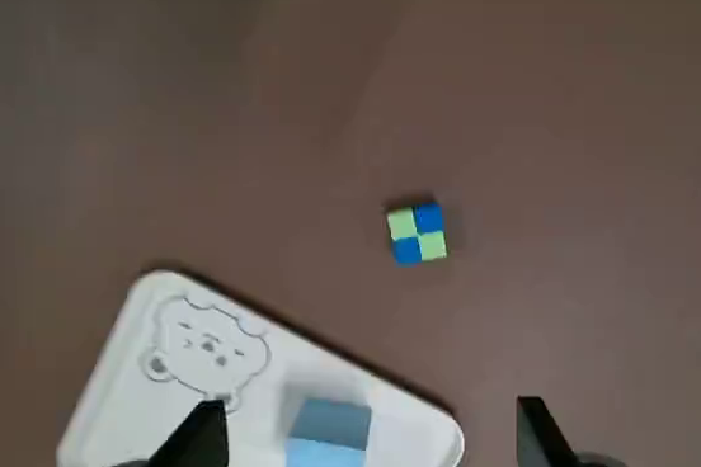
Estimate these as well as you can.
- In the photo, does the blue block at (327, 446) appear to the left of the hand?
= yes
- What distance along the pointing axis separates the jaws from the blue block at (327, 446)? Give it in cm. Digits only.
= 20.5
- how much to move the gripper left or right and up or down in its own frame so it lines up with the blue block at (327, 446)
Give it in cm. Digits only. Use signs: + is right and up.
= [-5.0, -13.6]
